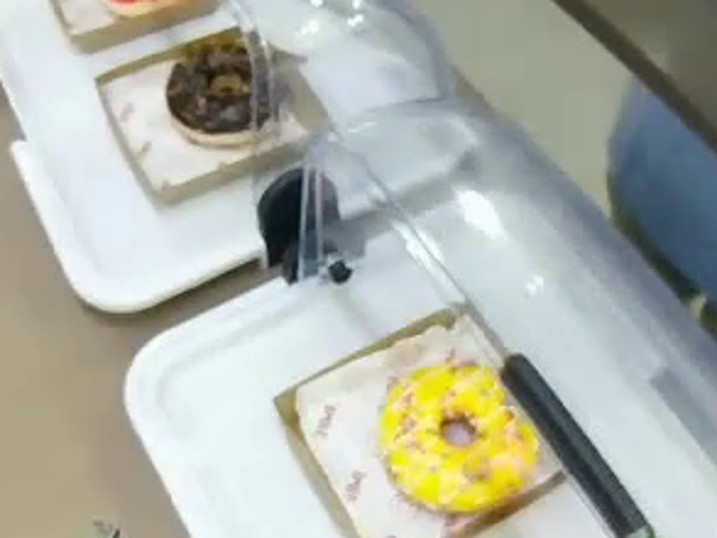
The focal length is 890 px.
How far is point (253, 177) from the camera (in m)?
0.634
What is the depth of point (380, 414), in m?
0.526
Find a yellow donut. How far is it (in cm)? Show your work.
Location: (456, 448)
Endpoints: (458, 365), (458, 512)
Size in pixels = 512 − 365 = 147 px
True size ≈ 8.9 cm
Depth = focal length × true size / size in pixels = 890 × 8.9 / 147 = 53.9 cm
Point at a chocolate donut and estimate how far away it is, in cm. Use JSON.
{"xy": [211, 106], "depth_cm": 64.4}
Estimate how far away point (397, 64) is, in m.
0.488
